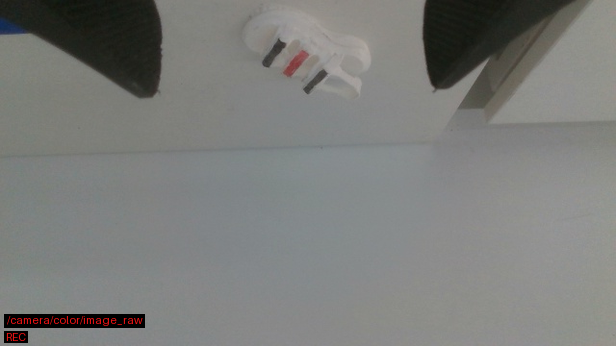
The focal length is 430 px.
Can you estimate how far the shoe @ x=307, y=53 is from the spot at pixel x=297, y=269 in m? 0.323 meters.
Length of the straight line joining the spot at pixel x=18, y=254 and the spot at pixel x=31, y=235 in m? 0.029 meters.
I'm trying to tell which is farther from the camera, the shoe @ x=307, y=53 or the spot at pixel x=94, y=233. The spot at pixel x=94, y=233.
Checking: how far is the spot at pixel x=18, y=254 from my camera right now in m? 0.612 meters.
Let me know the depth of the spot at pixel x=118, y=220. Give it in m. 0.629 meters.
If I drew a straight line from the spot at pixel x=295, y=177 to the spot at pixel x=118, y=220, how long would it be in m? 0.263 meters.
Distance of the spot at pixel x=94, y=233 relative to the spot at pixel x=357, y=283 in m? 0.377 meters.
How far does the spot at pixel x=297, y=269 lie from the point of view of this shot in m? 0.600 meters.
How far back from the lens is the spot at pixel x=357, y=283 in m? 0.593 meters.
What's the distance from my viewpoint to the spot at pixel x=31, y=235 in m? 0.621 meters.
